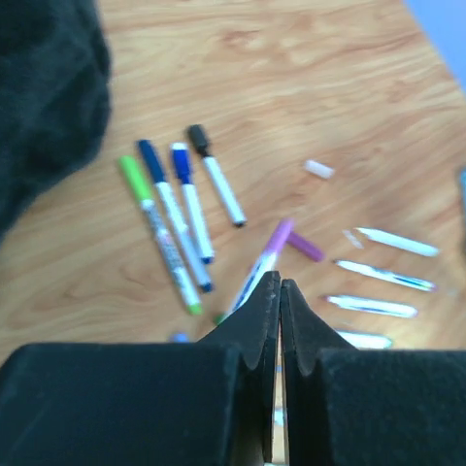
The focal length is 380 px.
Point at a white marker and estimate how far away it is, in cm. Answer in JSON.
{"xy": [179, 148], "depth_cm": 33.2}
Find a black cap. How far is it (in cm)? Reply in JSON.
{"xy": [195, 131], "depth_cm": 34.6}
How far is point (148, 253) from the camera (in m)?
0.302
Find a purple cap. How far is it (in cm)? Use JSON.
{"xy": [297, 242], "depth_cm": 36.2}
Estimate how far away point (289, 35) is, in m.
0.468
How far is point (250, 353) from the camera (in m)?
0.074
